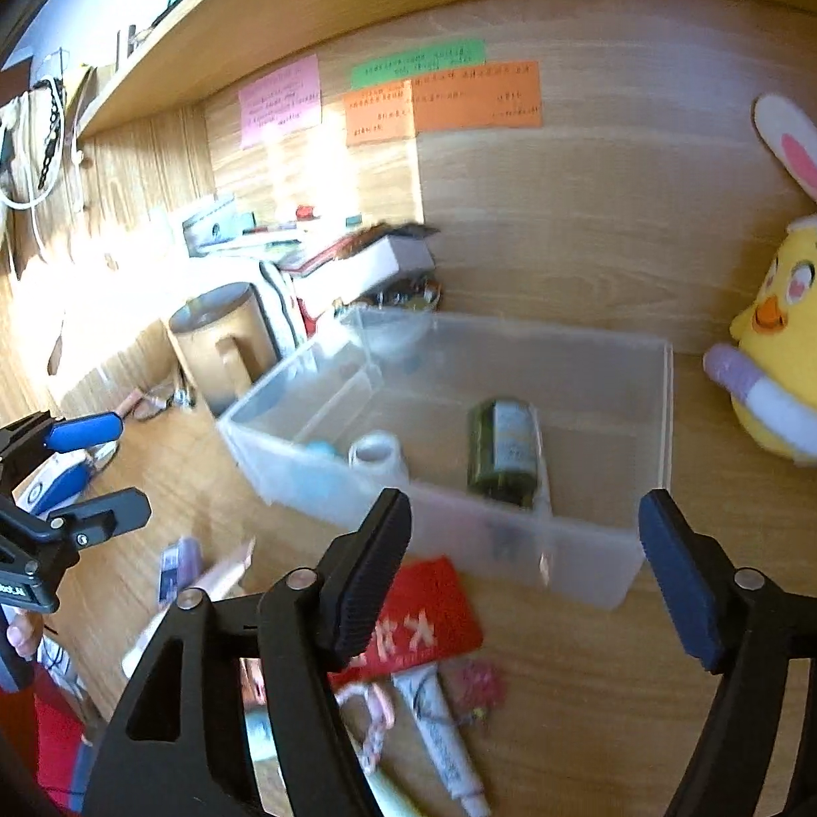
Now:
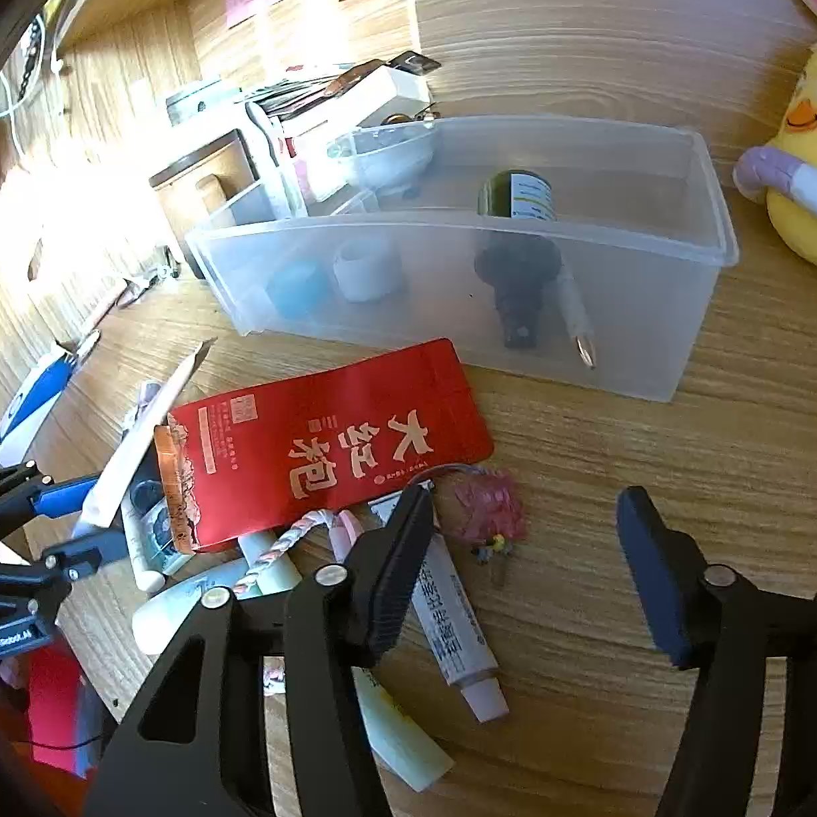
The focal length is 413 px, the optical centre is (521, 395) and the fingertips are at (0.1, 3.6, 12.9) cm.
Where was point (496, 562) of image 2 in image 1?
[484, 721]
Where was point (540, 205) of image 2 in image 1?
[519, 438]
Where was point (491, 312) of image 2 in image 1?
[482, 529]
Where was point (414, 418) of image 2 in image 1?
[424, 618]
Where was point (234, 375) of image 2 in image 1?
[266, 547]
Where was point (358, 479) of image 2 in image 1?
[382, 660]
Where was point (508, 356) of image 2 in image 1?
[494, 566]
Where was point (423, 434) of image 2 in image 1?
[430, 631]
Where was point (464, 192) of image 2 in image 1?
[458, 376]
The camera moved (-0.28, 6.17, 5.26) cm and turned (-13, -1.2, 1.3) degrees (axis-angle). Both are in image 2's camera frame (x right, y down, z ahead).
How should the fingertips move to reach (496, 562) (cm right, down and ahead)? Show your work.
Match in image 1: (484, 721)
Lens distortion: too large to triangulate
Estimated depth ≈ 12.7 cm
Right of the camera ≈ -0.8 cm
Down from the camera ≈ 5.5 cm
Offset = (right, down, depth) − fingertips = (-0.8, 5.5, 12.7) − (0.1, 3.6, 12.9) = (-0.9, 1.9, -0.2) cm
Would closing now pinch that exact spot? maybe
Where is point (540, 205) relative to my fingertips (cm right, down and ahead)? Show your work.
Match in image 1: (519, 438)
Lens distortion: too large to triangulate
Estimated depth ≈ 18.2 cm
Right of the camera ≈ 0.9 cm
Down from the camera ≈ -9.1 cm
Offset = (right, down, depth) − fingertips = (0.9, -9.1, 18.2) − (0.1, 3.6, 12.9) = (0.8, -12.7, 5.3) cm
Would closing now pinch that exact spot? no
